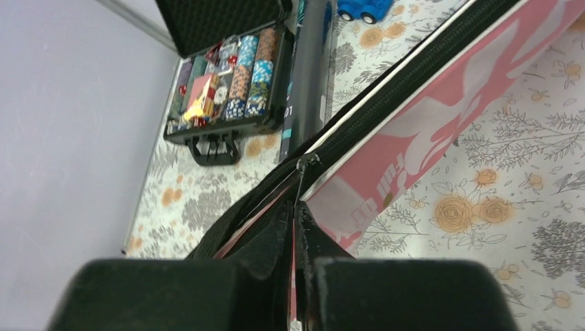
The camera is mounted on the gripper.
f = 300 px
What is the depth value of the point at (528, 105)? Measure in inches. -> Around 13 inches.
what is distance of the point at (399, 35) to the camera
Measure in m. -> Around 0.47 meters.
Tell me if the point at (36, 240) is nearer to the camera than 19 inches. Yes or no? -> No.
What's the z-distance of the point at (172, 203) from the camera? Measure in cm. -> Around 69 centimeters.
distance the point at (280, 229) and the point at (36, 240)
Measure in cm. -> Around 85 centimeters.
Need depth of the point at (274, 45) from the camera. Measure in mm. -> Around 548 millimeters.
